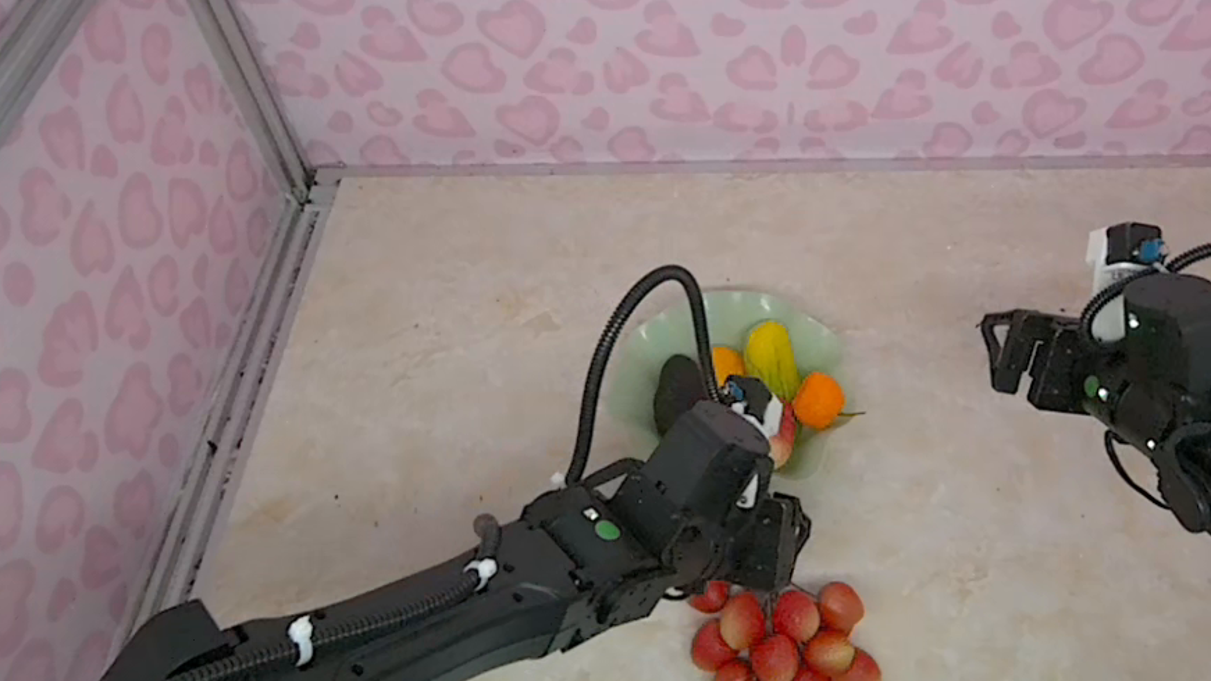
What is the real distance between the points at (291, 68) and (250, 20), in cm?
6.9
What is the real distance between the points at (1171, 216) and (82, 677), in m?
1.184
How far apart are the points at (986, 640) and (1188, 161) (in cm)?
66.7
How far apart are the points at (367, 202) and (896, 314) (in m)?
0.620
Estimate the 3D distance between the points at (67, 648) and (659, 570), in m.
0.583
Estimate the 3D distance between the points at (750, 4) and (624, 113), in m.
0.209
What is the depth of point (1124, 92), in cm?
119.8
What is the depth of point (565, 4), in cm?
110.3
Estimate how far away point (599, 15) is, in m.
1.112
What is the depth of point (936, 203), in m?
1.207
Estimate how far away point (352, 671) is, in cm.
46.9
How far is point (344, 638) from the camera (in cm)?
48.0
